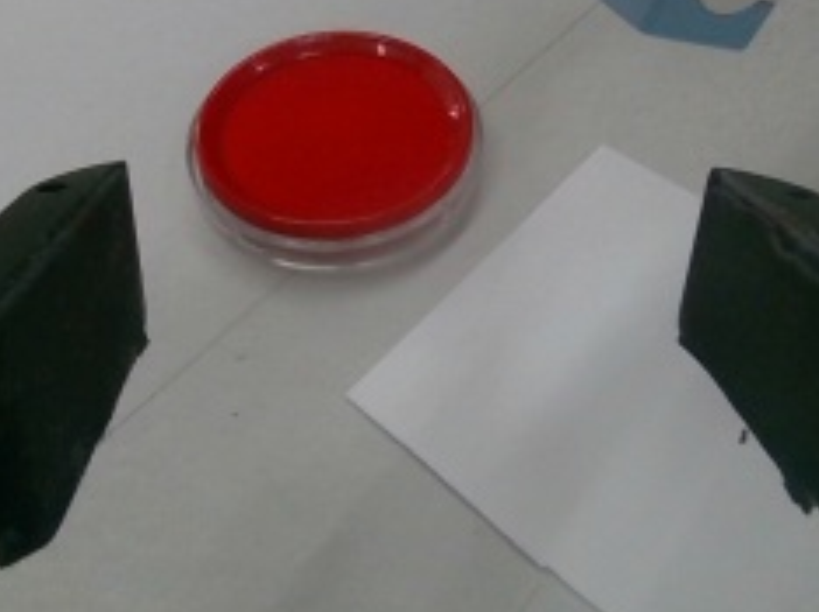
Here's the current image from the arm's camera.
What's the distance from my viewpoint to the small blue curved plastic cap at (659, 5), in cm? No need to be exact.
Roughly 11 centimeters.
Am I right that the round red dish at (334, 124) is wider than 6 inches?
no
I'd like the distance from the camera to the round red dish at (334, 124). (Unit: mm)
That's 210 millimeters.
